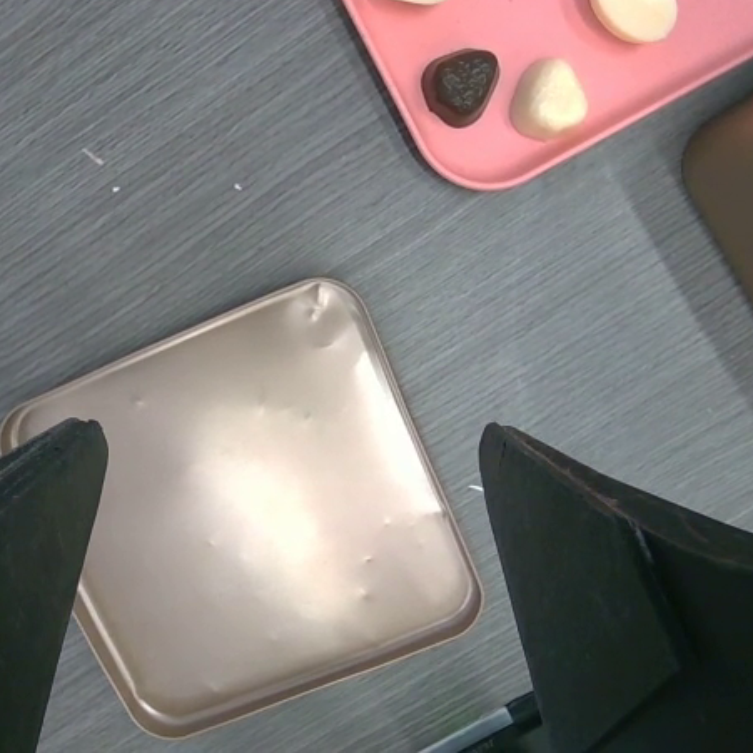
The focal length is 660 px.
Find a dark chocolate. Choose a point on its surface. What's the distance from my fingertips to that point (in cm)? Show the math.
Where the fingertips would meet: at (290, 436), depth ≈ 14.9 cm
Dark chocolate: at (461, 77), depth ≈ 26.9 cm
Forward = object depth - fingertip depth = 26.9 - 14.9 = 12.0 cm
Right of the fingertips ≈ 6.8 cm
Down from the fingertips ≈ -13.3 cm
Distance = √(forward² + right² + down²) = √(12.0² + 6.8² + (-13.3)²) = 19.2 cm
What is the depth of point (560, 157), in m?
0.276
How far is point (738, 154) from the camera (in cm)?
24.8
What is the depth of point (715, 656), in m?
0.067
